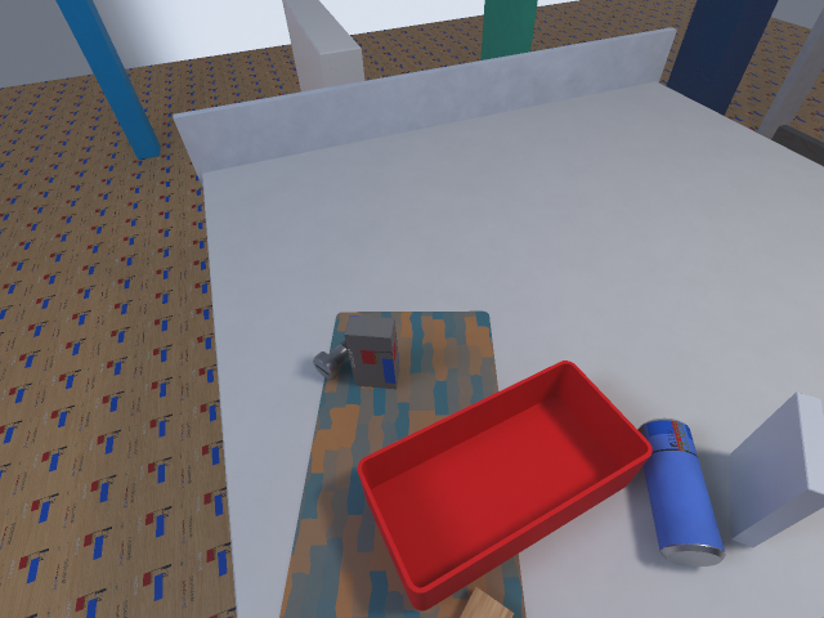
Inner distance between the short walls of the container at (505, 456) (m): 0.259
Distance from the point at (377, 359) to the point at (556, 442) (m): 0.229
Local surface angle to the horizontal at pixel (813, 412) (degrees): 0
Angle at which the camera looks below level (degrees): 47
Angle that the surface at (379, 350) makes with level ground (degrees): 90
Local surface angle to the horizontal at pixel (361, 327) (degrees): 0
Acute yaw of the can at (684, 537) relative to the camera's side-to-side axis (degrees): 81
